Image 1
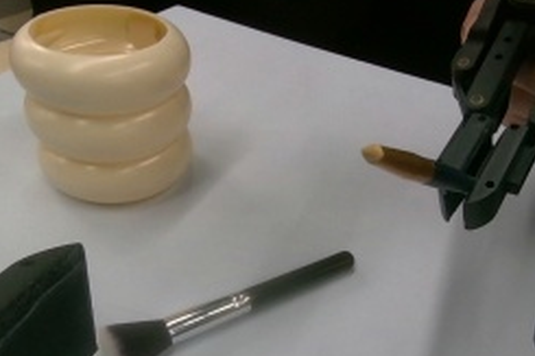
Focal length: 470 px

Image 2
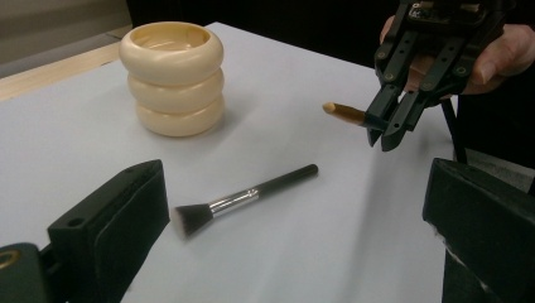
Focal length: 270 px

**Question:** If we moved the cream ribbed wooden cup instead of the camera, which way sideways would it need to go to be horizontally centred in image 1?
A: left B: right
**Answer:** B

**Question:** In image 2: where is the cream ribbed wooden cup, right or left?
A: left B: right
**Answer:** A

